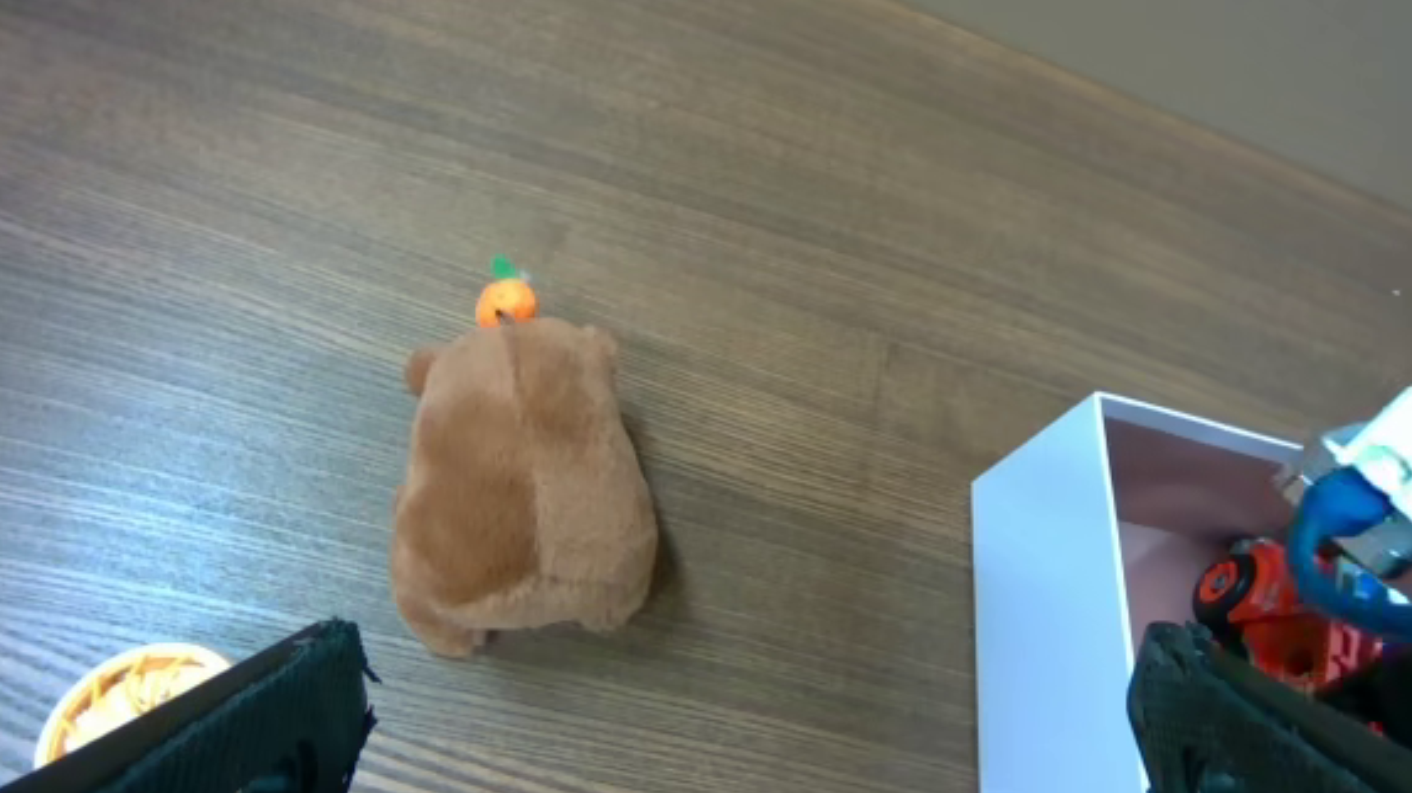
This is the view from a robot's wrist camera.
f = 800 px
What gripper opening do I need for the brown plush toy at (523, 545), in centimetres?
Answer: 6.9 centimetres
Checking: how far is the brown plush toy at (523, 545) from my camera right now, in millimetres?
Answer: 221 millimetres
